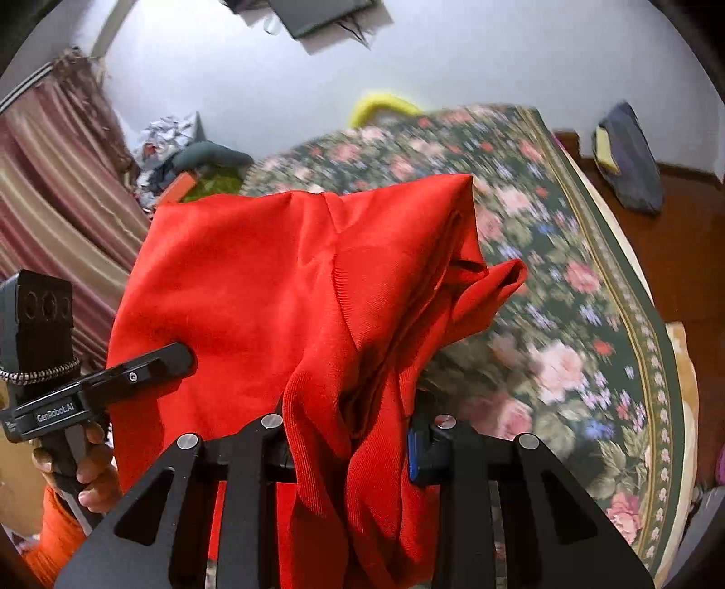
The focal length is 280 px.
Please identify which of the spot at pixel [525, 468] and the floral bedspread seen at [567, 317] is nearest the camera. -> spot at pixel [525, 468]
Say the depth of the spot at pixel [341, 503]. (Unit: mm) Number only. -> 72
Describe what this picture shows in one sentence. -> Black grippers are holding up a red piece of cloth over a bed with a dark green floral cover, in a room with a pale wall and striped curtains.
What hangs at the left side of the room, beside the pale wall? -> A striped curtain
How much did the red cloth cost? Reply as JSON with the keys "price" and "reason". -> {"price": null, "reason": "The photo doesn't show what the cloth cost, so I can't tell."}
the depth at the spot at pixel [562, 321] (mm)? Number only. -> 226
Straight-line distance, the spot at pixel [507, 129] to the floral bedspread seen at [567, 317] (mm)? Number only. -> 389
